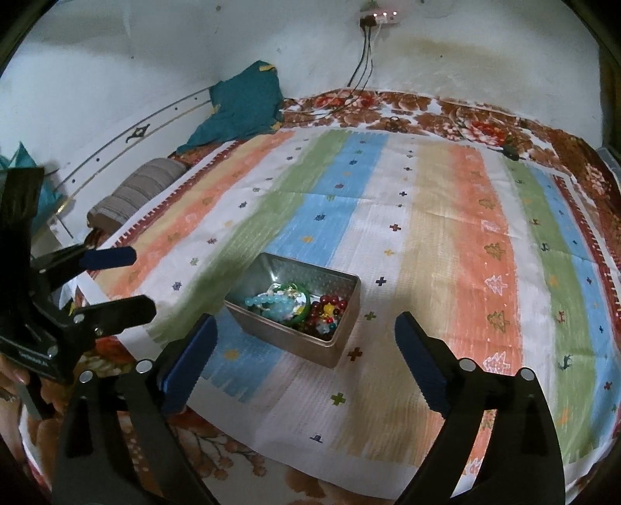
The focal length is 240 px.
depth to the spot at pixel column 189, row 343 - 0.084 meters
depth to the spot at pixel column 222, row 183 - 0.622 meters
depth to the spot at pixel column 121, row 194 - 0.608 meters
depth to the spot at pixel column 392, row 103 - 0.805 meters
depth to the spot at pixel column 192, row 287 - 0.374 meters
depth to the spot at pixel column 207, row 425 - 0.178 meters
